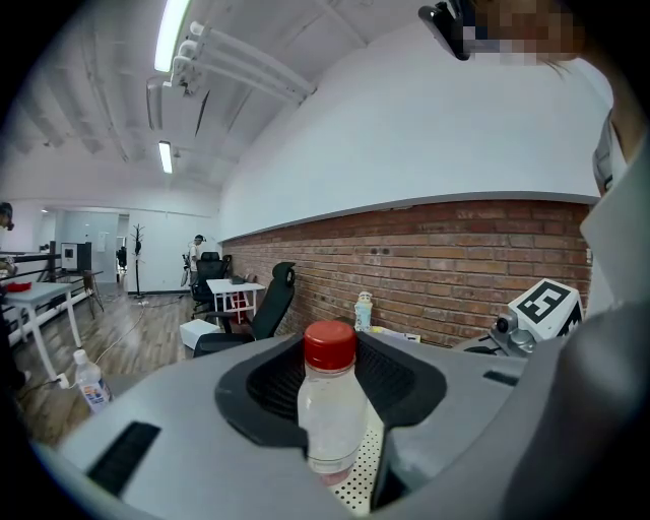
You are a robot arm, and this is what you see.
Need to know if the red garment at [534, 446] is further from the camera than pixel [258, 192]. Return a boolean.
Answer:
I'd need a view that shows the red garment, and this one doesn't.
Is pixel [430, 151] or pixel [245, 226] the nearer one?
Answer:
pixel [430, 151]
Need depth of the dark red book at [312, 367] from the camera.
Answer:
This photo doesn't show any dark red book.
